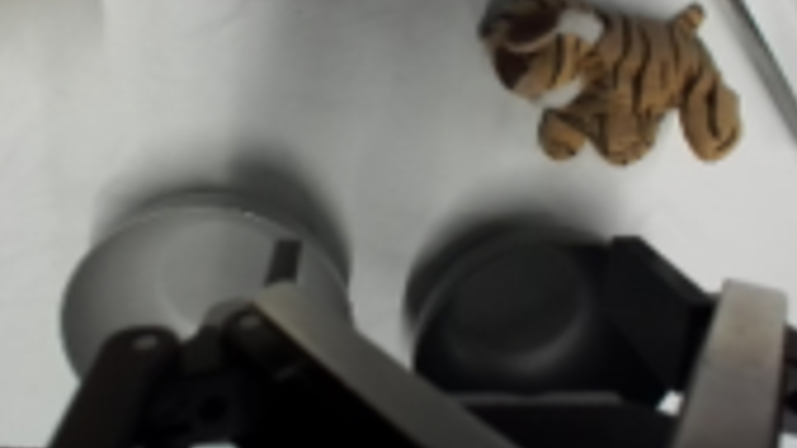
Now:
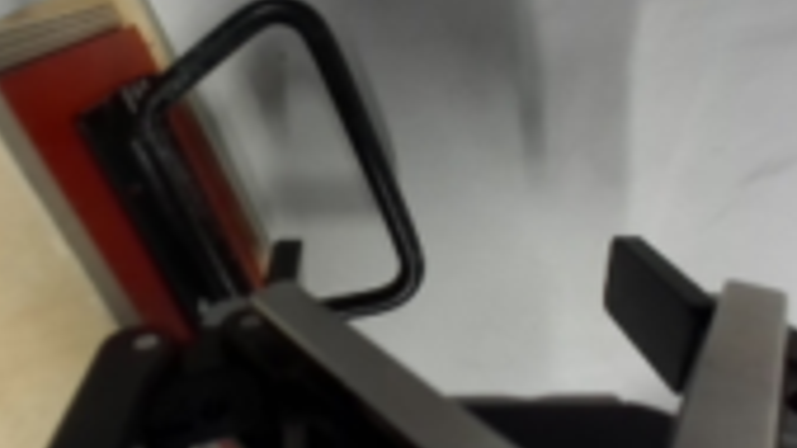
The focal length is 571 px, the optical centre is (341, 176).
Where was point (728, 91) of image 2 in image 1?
out of view
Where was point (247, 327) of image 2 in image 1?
on the gripper
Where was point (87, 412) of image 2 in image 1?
on the gripper
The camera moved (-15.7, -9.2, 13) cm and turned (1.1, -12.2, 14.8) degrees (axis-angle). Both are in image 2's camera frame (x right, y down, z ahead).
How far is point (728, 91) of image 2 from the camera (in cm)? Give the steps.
Same point in image 1: out of view, so can't triangulate
Estimated depth ≈ 19.9 cm
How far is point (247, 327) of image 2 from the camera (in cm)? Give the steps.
Same point in image 1: it moves with the camera, so can't triangulate
Estimated depth ≈ 10.5 cm
